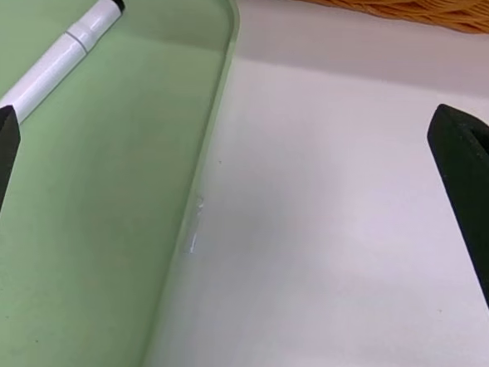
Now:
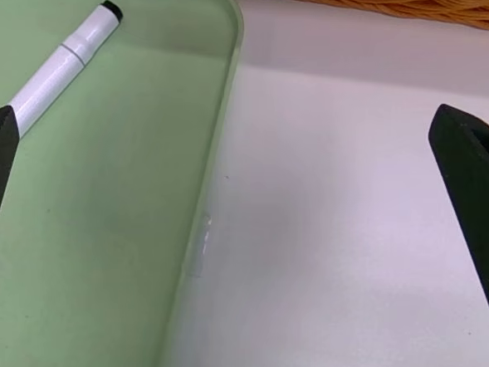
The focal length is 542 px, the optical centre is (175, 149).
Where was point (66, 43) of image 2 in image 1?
[71, 31]
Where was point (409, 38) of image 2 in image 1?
[394, 38]
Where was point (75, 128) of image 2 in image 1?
[76, 112]
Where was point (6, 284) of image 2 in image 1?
[7, 257]
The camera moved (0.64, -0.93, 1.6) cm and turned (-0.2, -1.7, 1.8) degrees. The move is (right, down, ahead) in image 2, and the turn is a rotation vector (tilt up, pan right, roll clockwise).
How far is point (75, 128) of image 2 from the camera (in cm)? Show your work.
In image 1: (76, 112)
Lens distortion: small
With the camera's turn undone = (76, 112) rotated by (0.2, 1.7, -1.8) degrees = (91, 113)
Parallax in x = 91 - 75 = 16 px
Pixels from centre = 91 - 175 = -84 px
Depth = (focal length * move right - pixels from centre * move ahead) / parallax = (542 * 0.64 - (-84) * 1.6) / 16 = (346.88 - (-134.4)) / 16 = 481.28 / 16 = 30.1 cm
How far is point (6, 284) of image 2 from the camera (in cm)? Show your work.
In image 1: (7, 257)
Lens distortion: small
With the camera's turn undone = (7, 257) rotated by (0.2, 1.7, -1.8) degrees = (28, 259)
Parallax in y = 259 - 284 = -25 px
Pixels from centre = 259 - 149 = 110 px
Depth = (focal length * move down - pixels from centre * move ahead) / parallax = (542 * (-0.93) - 110 * 1.6) / (-25) = (-504.06 - 176) / (-25) = -680.06 / (-25) = 27.2 cm
